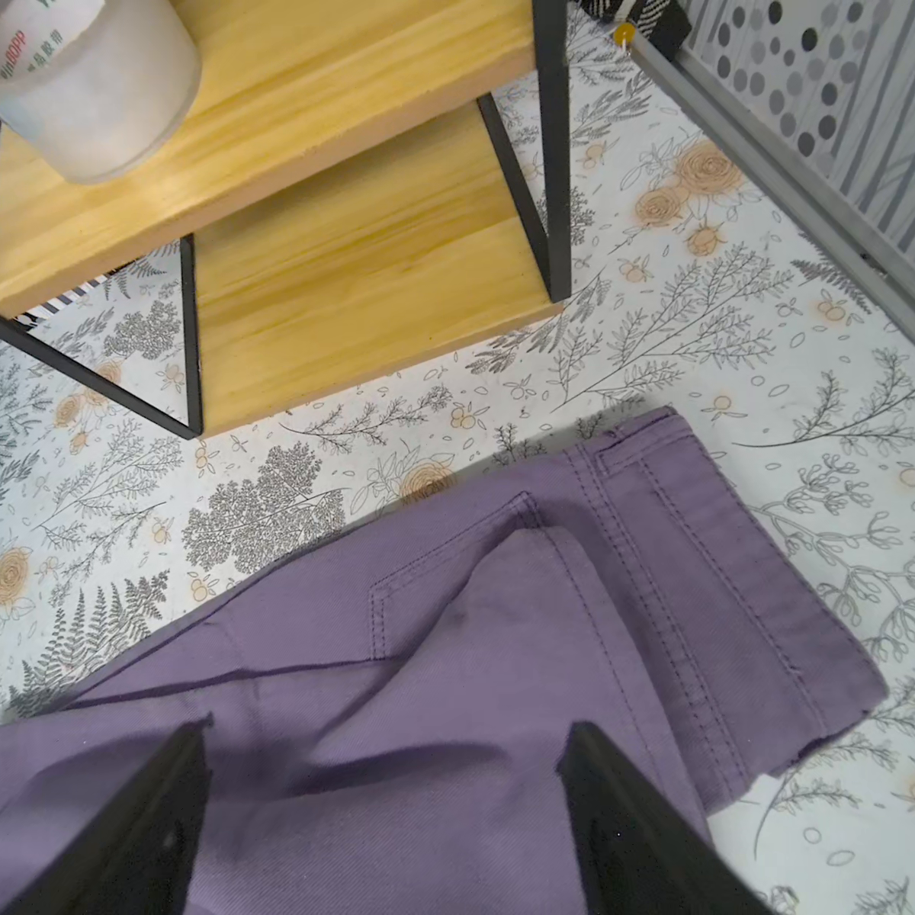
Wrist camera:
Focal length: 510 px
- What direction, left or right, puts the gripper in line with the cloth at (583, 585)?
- It's right for the cloth at (583, 585).
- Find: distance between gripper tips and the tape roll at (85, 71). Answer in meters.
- The gap is 0.267m.
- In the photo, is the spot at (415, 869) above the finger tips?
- No.
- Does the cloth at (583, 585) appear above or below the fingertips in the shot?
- In the shot, the cloth at (583, 585) is above the fingertips.
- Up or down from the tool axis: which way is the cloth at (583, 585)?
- You'd move down.
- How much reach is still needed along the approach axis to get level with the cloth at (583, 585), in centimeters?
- It's 13.3cm.
